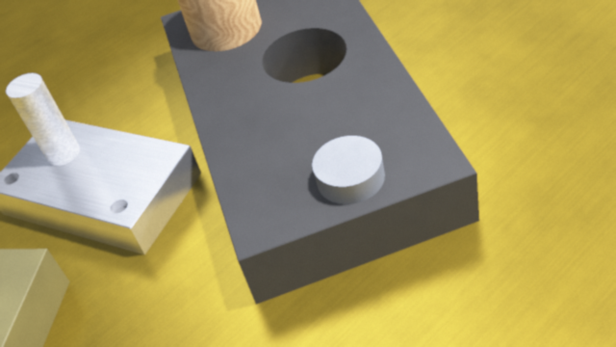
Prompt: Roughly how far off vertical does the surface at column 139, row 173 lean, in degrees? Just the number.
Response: 90

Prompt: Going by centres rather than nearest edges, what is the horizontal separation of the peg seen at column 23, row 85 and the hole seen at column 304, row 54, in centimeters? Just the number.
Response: 15.0

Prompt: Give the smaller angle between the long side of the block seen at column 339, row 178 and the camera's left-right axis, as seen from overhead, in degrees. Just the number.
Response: 73

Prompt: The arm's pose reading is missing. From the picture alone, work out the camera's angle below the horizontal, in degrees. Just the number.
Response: 45

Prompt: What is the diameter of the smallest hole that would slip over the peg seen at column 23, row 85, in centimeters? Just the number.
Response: 2.0

